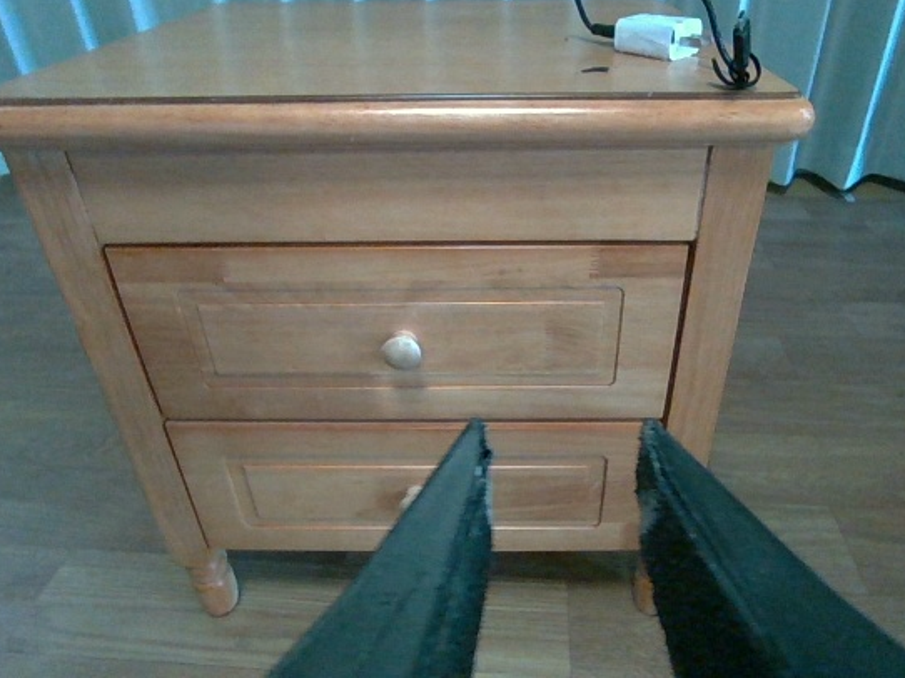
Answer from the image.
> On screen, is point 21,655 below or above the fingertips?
below
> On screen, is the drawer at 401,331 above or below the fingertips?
above
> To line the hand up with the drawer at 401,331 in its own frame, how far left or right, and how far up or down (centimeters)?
7.1 cm left, 18.1 cm down
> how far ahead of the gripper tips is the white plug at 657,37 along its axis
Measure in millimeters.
384 mm
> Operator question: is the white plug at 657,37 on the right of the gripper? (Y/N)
Y
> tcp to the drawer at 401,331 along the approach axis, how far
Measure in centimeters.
29.5 cm
